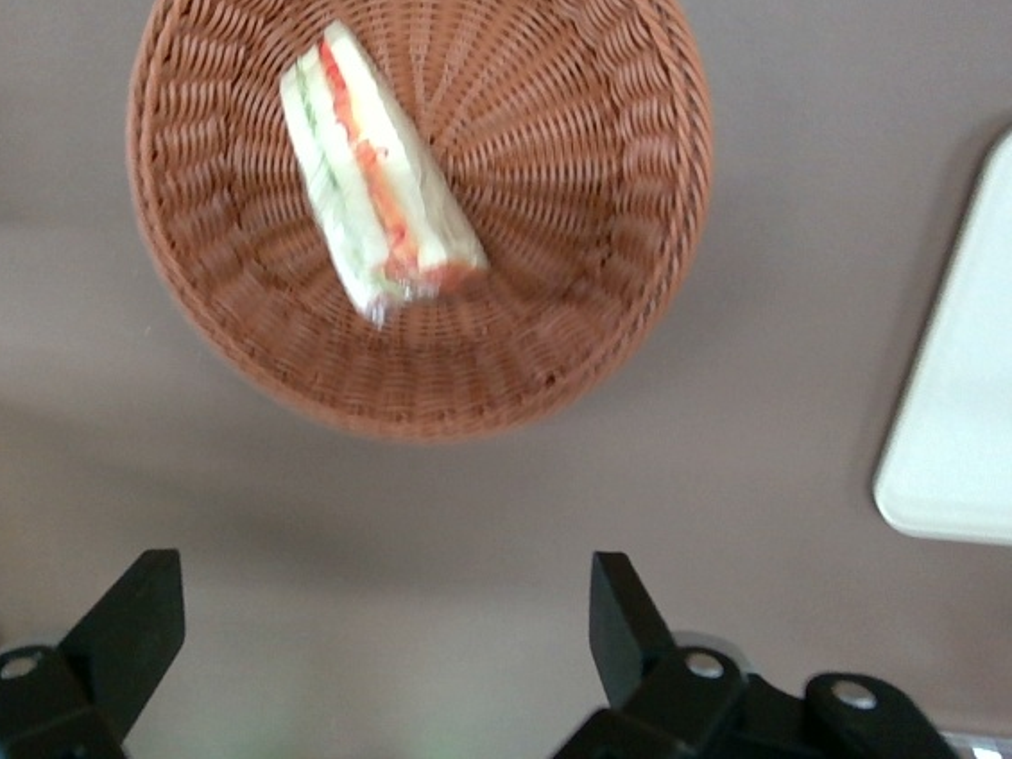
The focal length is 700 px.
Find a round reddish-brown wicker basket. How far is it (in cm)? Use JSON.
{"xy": [583, 312], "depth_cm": 39.1}
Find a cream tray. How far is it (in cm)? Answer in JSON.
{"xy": [959, 403], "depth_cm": 42.2}
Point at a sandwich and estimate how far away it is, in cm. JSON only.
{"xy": [377, 176], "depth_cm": 30.5}
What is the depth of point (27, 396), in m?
0.47
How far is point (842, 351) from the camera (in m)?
0.42
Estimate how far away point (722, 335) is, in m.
0.42
